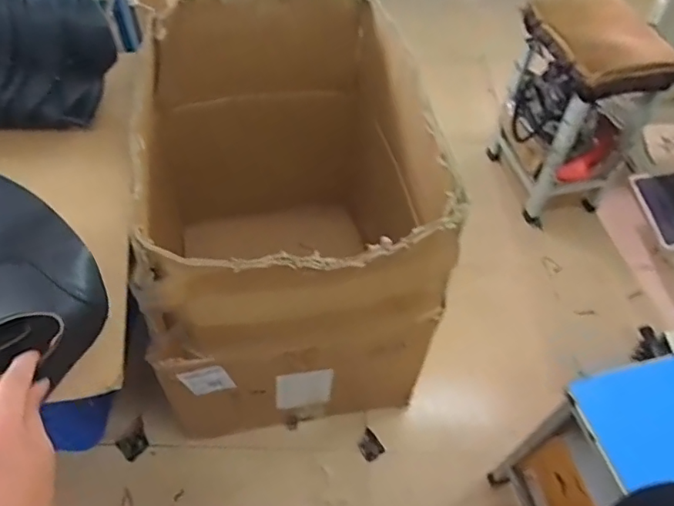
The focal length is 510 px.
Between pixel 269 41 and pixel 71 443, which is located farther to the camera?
pixel 269 41

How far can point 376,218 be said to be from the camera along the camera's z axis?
1.325 metres

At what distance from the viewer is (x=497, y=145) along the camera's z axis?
158.3cm

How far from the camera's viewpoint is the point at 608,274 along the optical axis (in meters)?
1.392

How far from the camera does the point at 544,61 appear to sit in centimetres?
131.9

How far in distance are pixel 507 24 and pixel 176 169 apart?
1316mm

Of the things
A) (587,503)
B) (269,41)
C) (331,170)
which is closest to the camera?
(587,503)

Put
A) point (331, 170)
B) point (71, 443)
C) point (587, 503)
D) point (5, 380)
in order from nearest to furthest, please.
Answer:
1. point (5, 380)
2. point (587, 503)
3. point (71, 443)
4. point (331, 170)

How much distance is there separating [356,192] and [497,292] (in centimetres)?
47.2

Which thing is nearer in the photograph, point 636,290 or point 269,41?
point 269,41

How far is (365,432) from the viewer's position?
110.1 cm

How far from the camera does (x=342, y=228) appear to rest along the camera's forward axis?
1376 mm

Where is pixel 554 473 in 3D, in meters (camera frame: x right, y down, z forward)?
(0.346, 0.350, 0.825)

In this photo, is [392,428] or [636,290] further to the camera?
[636,290]

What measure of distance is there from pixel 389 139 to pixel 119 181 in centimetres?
58.9

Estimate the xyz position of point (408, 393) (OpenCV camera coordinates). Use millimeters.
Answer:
(152, 300, 1100)

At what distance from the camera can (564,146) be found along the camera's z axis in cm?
127.0

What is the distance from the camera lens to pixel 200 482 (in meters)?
1.024

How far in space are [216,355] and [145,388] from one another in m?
0.432

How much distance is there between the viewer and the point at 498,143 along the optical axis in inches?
62.04

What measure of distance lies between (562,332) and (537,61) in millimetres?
681

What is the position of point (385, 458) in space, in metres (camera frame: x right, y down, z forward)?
(0.101, 0.432, 1.072)

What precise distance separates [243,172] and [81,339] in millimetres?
981
